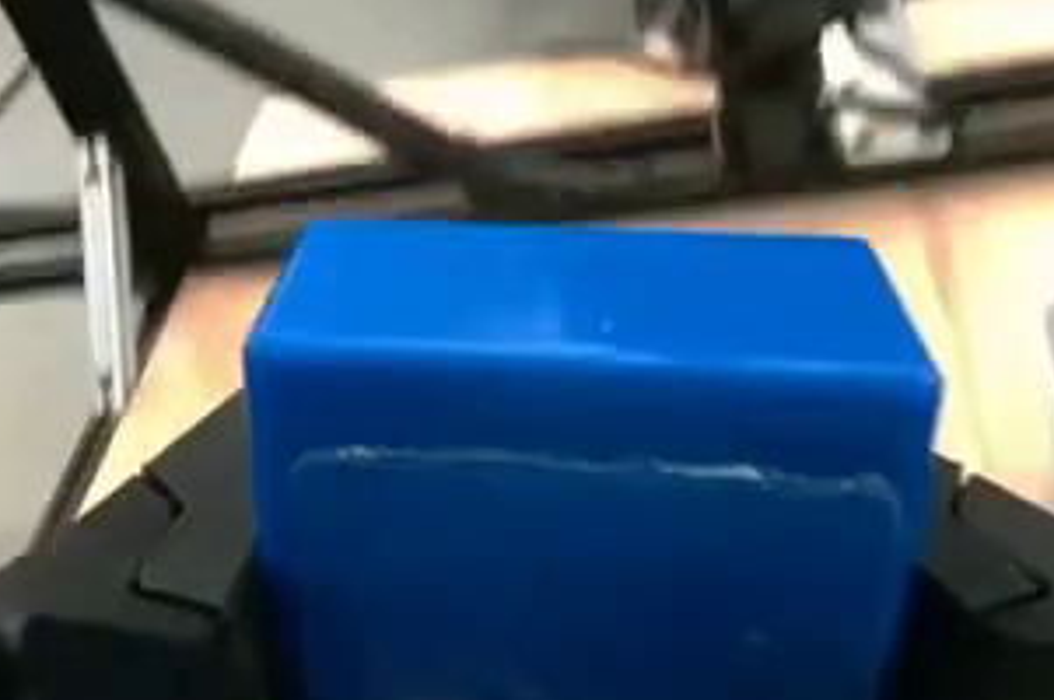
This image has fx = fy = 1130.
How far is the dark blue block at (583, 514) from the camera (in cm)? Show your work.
Actual span ~ 3.6 cm
Endpoints: (260, 514), (926, 514)
Apparent span = 926 - 260 = 666 px
Distance from the camera = focal length * actual span / apparent span = 1130 * 3.6 / 666 = 6.1 cm
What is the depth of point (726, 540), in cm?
6.0
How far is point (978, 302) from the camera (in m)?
0.505
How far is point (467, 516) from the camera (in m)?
0.061
